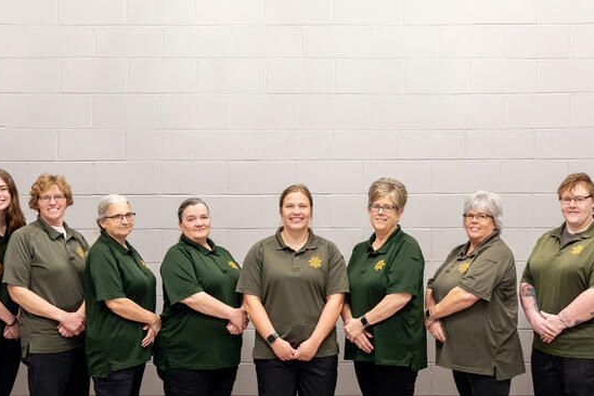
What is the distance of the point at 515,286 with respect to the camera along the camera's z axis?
3.95 m

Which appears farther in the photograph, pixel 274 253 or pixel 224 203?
pixel 224 203

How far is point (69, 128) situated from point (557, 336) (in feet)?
9.44

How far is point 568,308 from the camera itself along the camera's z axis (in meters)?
3.75

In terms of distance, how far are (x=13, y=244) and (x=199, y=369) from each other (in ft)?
3.38

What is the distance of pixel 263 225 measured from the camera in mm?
4796

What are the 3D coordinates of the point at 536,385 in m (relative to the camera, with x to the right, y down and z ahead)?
(1.15, 0.90, 3.97)

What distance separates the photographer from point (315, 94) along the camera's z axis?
4.78 metres

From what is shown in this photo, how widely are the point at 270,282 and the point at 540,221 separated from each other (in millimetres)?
1625

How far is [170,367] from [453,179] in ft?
6.01

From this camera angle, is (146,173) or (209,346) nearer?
(209,346)

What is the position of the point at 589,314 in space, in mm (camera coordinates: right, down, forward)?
(1310, 519, 3709)

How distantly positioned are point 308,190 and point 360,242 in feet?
1.36

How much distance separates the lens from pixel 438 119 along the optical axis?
470cm

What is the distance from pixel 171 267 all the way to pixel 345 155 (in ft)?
4.17

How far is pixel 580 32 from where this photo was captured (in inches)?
182

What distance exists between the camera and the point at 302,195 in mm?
4000

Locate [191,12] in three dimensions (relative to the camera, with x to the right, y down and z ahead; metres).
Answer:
(-0.58, -1.02, 4.86)

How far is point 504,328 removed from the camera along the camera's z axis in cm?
389

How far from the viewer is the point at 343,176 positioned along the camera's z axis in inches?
187

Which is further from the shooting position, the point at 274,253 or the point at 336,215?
the point at 336,215
